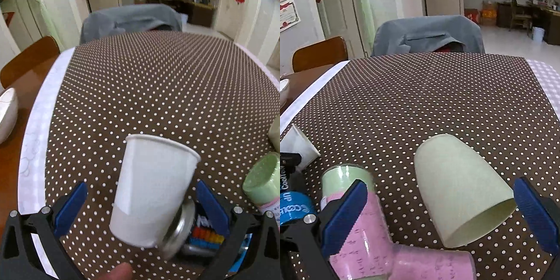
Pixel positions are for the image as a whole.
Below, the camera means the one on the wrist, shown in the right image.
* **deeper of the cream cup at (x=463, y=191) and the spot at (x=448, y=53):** the spot at (x=448, y=53)
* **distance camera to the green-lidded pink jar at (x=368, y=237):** 13.2 cm
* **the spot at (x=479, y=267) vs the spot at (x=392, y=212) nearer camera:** the spot at (x=479, y=267)
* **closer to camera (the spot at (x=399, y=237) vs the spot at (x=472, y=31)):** the spot at (x=399, y=237)
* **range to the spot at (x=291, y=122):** 38.1 cm
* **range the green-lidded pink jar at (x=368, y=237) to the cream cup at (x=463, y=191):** 8.7 cm
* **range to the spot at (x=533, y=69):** 39.2 cm
